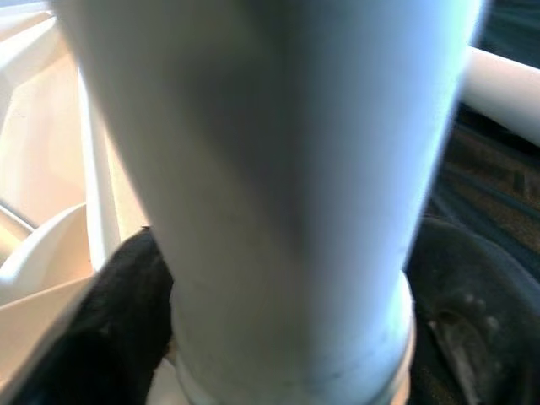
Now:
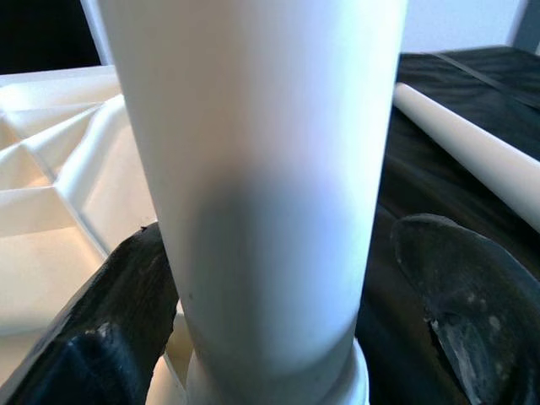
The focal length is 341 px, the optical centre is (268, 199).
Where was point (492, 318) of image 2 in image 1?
on the gripper
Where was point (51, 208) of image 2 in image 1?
out of view
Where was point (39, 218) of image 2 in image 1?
out of view
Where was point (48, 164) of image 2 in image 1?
out of view
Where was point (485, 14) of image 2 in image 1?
out of view
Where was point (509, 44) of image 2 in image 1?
out of view
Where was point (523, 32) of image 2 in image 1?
out of view
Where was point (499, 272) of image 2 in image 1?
on the gripper
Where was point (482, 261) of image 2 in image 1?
on the gripper
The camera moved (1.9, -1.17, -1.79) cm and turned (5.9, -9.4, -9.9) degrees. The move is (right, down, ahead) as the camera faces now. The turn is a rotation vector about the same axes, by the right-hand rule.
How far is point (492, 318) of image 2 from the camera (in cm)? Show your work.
In image 1: it moves with the camera, so can't triangulate
Estimated depth ~ 6.2 cm
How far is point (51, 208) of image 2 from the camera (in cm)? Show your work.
In image 1: out of view, so can't triangulate
Estimated depth ~ 22.4 cm
